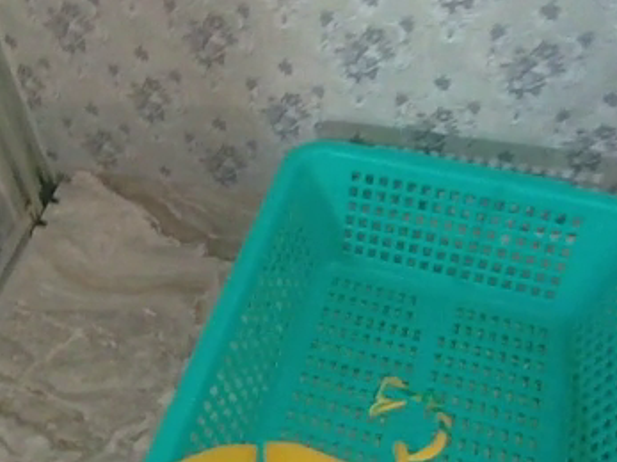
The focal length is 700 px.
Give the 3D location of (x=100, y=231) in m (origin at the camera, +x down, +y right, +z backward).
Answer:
(0.001, -0.186, -0.610)

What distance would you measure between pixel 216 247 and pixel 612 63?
0.332m

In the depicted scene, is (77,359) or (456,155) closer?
(77,359)

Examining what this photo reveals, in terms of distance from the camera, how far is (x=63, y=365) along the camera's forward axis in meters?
0.524

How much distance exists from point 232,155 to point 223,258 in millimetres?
91

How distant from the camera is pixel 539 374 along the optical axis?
1.706ft

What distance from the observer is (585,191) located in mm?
496

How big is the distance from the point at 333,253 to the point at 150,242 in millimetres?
160

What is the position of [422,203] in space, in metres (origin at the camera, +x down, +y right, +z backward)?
(-0.021, 0.084, -0.534)

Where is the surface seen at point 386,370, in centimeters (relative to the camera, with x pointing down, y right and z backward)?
(10.2, 5.6, -52.0)

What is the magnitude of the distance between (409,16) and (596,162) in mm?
189

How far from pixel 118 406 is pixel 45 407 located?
55 millimetres

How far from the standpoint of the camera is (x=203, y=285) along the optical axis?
0.573 m

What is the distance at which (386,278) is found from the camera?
0.572 meters

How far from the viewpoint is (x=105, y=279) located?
57.6 cm

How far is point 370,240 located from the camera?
56.8 centimetres

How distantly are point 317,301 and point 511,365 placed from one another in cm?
15.1

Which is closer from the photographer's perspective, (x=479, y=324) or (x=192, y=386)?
(x=192, y=386)

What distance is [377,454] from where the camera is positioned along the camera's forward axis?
0.479 m

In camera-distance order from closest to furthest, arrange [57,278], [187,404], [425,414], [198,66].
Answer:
[187,404]
[425,414]
[198,66]
[57,278]

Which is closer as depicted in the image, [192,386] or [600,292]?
[192,386]

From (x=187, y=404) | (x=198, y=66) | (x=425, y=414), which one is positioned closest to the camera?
(x=187, y=404)

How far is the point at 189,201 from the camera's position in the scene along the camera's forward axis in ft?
2.082
